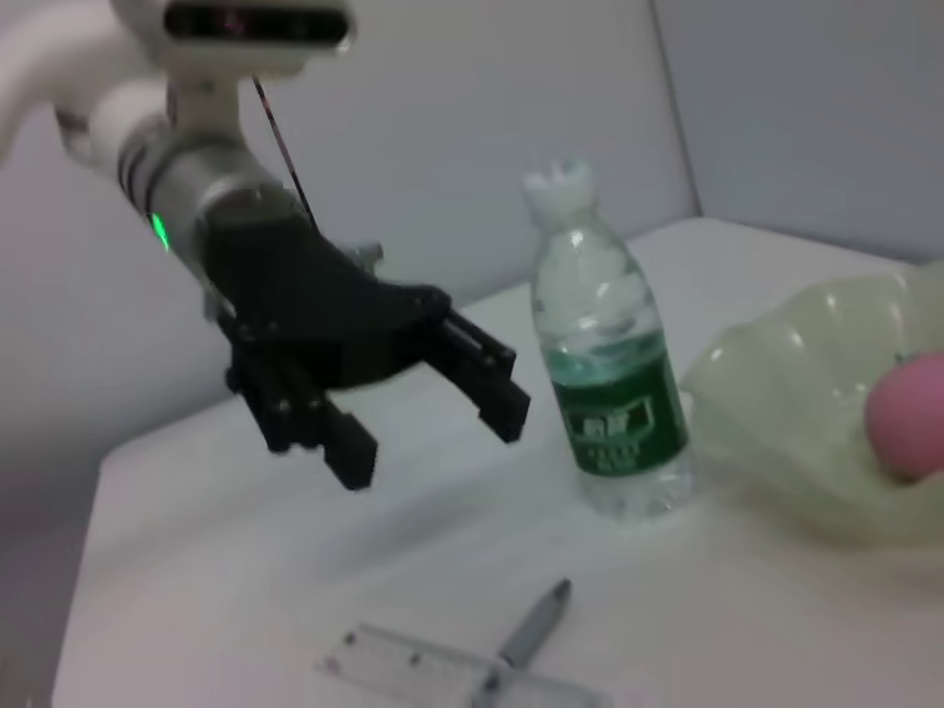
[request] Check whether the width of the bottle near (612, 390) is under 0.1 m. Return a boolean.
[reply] True
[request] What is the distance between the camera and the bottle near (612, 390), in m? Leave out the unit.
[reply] 0.413
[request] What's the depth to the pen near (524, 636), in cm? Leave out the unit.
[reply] 38.2
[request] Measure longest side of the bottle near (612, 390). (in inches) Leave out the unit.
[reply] 7.0
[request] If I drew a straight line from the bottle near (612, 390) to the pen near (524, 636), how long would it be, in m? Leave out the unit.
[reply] 0.116
